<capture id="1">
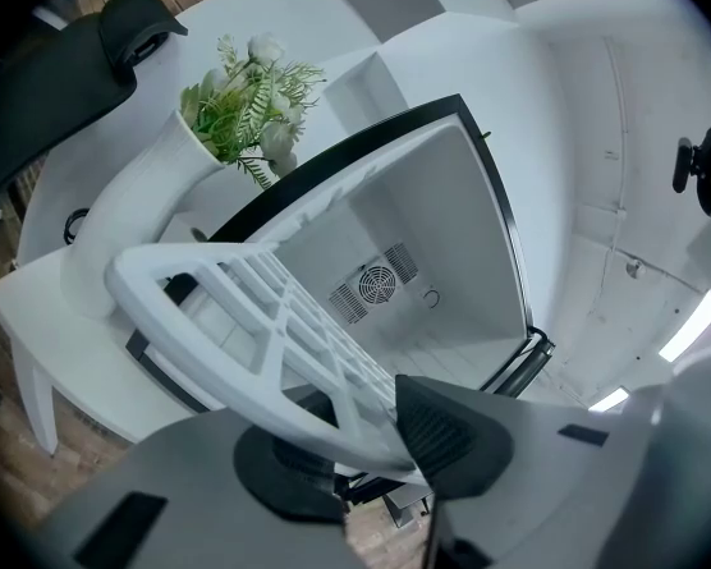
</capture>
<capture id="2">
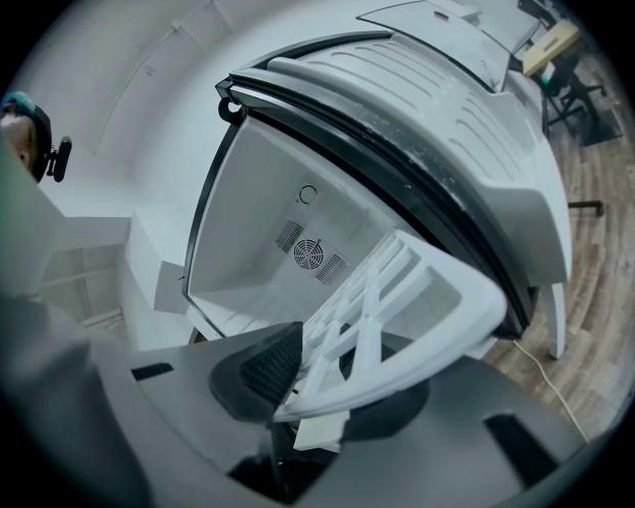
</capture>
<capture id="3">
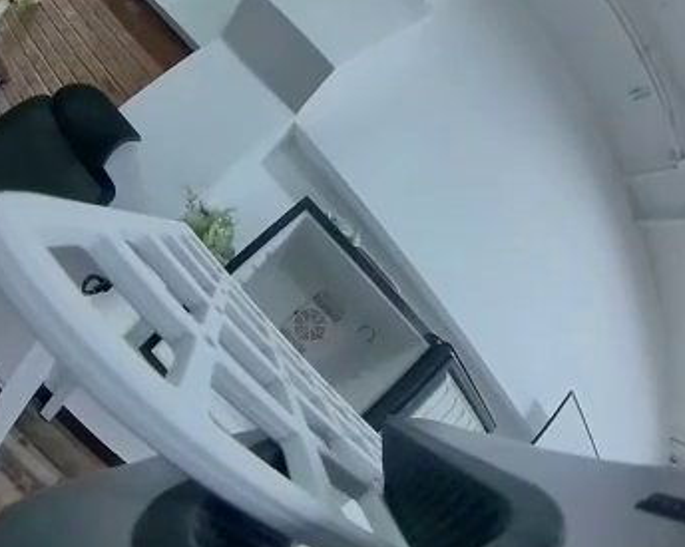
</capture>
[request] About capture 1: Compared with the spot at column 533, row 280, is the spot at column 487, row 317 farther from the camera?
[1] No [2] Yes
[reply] [1] No
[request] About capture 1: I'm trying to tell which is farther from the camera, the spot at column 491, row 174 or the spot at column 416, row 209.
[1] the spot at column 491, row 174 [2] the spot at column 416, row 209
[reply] [2] the spot at column 416, row 209
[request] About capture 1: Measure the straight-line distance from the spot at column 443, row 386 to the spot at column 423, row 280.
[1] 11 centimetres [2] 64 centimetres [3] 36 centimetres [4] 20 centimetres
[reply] [3] 36 centimetres
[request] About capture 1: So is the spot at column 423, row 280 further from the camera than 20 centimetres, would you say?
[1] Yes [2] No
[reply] [1] Yes
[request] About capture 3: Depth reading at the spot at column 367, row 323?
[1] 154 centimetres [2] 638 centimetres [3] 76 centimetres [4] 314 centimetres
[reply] [3] 76 centimetres
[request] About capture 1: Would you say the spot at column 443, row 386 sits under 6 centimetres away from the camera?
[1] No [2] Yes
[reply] [1] No
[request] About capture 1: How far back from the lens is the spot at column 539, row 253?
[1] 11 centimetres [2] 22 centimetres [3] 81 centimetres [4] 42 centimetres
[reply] [3] 81 centimetres
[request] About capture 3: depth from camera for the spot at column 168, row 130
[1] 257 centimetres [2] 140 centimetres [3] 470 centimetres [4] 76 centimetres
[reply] [4] 76 centimetres
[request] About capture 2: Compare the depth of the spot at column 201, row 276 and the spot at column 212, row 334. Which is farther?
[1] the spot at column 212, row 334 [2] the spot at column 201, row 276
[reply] [1] the spot at column 212, row 334
